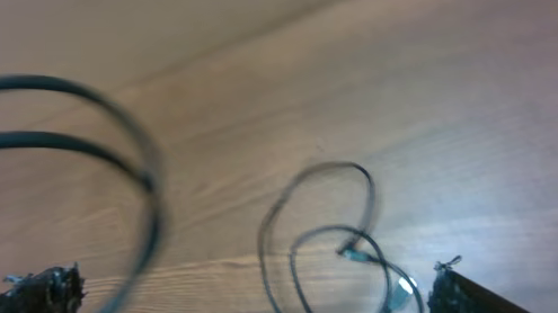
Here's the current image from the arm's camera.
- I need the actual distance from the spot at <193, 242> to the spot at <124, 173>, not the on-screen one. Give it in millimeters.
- 211 millimeters.
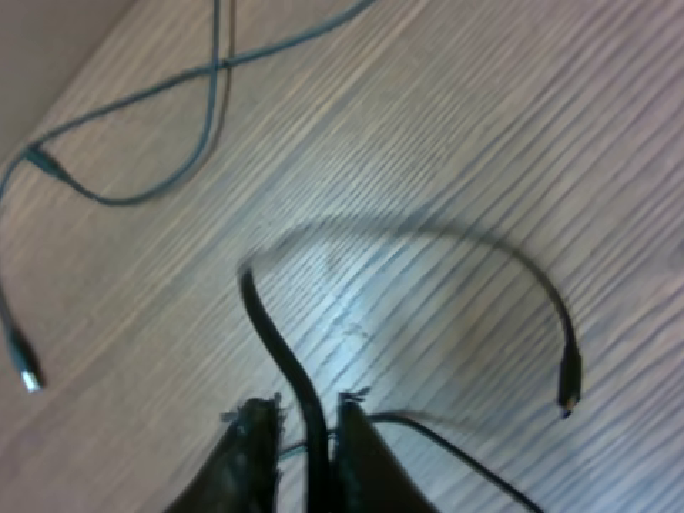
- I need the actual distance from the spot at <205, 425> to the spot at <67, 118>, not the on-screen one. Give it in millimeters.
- 242 millimeters.
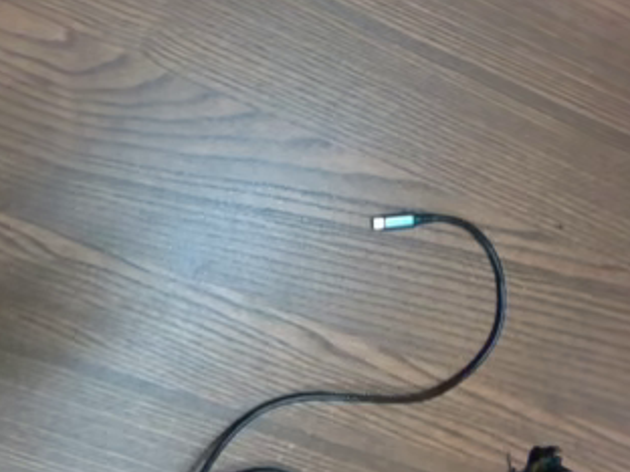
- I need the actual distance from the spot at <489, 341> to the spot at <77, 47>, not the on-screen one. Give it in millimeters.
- 353 millimeters.
